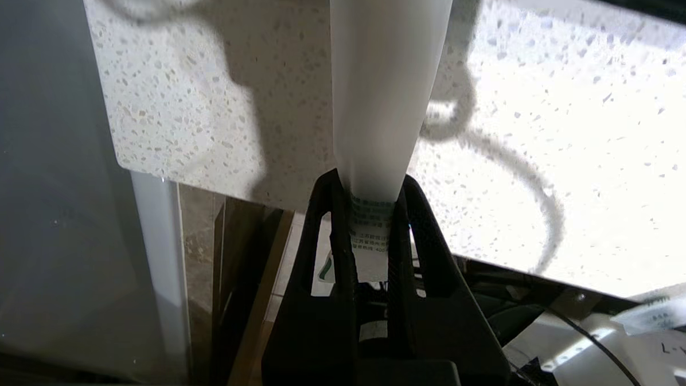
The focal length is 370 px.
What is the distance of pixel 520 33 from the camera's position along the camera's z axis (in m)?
0.170

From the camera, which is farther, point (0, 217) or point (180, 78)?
point (0, 217)

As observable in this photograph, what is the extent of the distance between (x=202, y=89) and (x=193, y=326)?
0.908 metres

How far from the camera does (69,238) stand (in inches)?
46.75

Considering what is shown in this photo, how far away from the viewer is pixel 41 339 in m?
1.175

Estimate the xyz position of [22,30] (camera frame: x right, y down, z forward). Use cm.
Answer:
(-70.3, -35.7, 80.2)

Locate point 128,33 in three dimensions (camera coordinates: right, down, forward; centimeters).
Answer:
(-11.1, -8.3, 19.0)

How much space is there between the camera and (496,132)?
20.5cm

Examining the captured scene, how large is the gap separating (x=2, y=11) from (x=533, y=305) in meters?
1.136

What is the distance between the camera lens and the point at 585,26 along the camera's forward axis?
16.5cm

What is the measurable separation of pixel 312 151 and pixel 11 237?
1.443 meters

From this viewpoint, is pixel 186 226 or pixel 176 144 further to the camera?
pixel 186 226

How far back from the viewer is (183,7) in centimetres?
17.8

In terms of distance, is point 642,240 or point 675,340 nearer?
point 642,240

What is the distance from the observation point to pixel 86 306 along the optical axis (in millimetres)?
1190

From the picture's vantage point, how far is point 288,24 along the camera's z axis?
0.179 meters

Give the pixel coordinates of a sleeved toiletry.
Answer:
(382, 104)

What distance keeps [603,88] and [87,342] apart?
4.940ft
